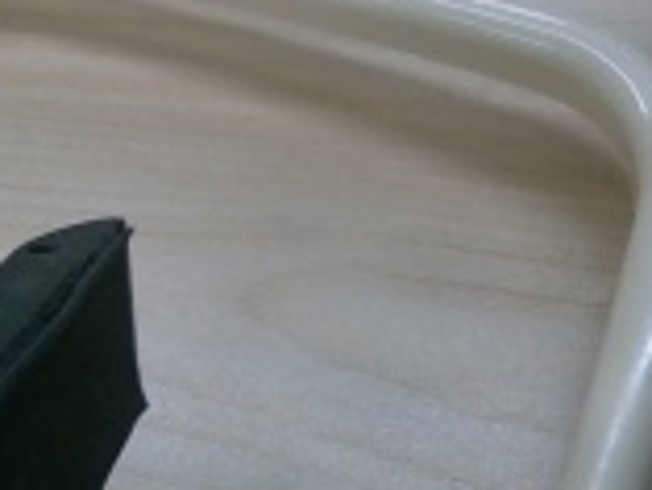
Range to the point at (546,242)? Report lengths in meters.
0.137 m.
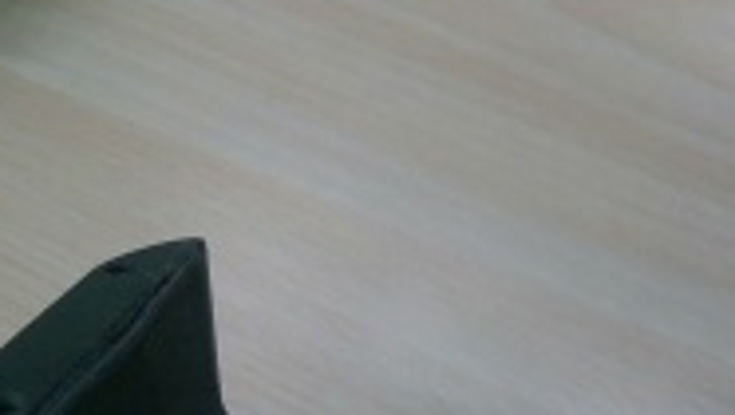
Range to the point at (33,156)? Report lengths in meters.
0.170 m.
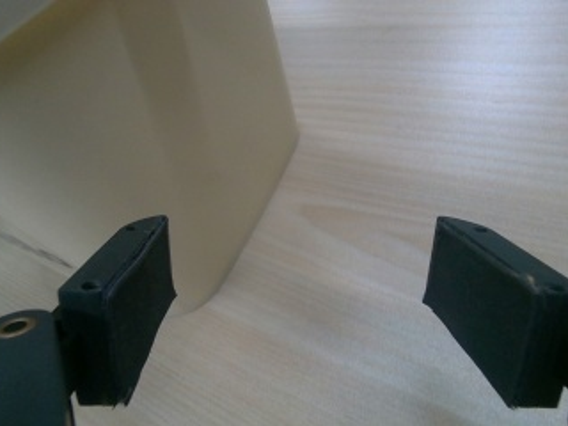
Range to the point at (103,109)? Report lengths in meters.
0.110 m.
